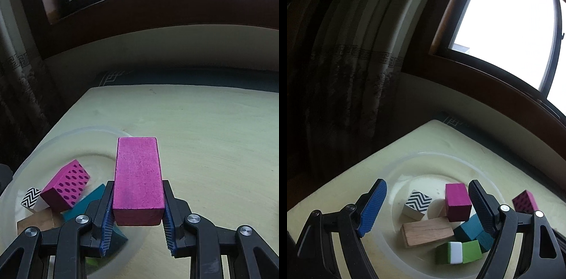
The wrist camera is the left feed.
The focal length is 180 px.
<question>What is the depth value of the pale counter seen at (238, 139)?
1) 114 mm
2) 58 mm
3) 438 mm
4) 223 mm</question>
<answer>4</answer>
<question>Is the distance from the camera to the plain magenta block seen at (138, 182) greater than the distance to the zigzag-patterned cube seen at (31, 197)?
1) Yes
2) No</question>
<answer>2</answer>
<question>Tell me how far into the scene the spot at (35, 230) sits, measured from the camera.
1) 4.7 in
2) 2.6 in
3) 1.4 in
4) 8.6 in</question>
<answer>2</answer>
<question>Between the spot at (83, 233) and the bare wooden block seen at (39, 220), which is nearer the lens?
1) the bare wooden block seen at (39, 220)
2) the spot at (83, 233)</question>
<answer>2</answer>
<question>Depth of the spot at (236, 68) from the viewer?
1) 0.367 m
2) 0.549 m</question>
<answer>1</answer>
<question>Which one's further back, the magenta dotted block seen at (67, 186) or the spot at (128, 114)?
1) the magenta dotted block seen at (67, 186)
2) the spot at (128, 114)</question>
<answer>2</answer>
